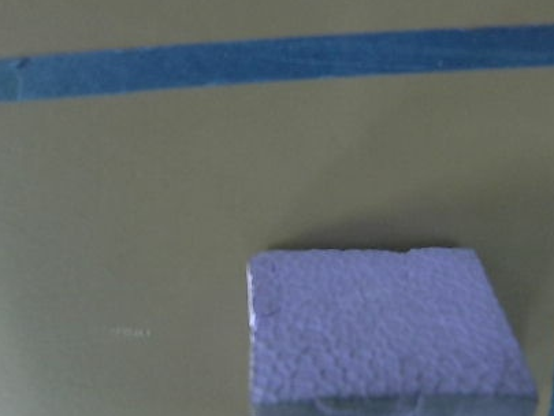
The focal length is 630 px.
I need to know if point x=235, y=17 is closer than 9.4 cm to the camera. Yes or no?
No.
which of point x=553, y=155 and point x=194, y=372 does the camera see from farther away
Point x=194, y=372.
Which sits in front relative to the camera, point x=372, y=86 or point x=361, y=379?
Point x=361, y=379.
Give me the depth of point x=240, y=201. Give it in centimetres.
16.7 cm.
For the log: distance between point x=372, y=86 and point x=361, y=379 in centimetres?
7.2 cm.
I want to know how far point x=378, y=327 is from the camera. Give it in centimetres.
13.0 cm.
